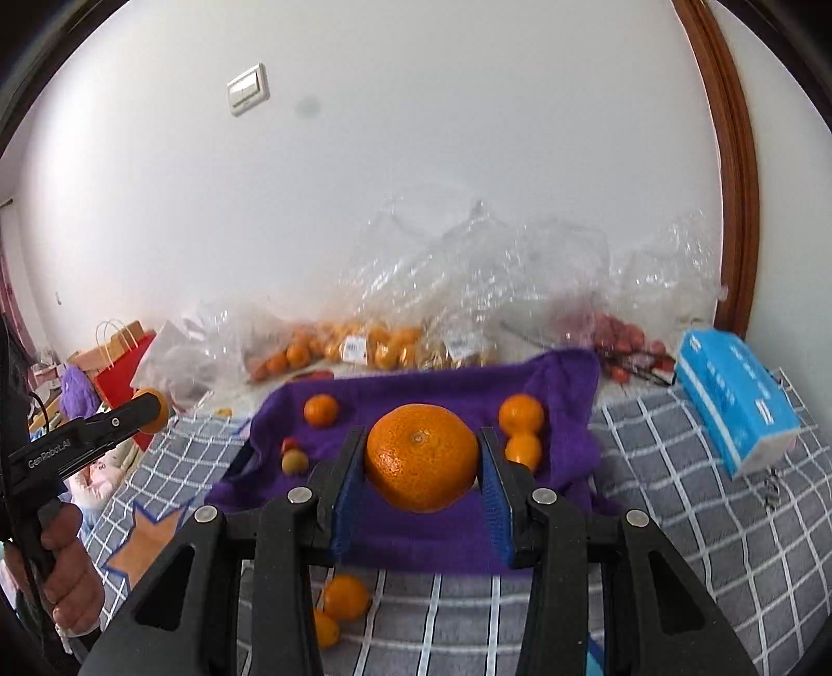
Prompt: What width must the gripper clear to close on the dimpled mandarin?
Response: ~38 mm

Prompt: Is the dimpled mandarin nearer the camera than the yellow-green fruit, or is it the reverse?
Response: the dimpled mandarin

Prompt: How far apart, point to point, are the dimpled mandarin seen at x=423, y=456 and the purple towel seen at x=432, y=531?
Response: ~164 mm

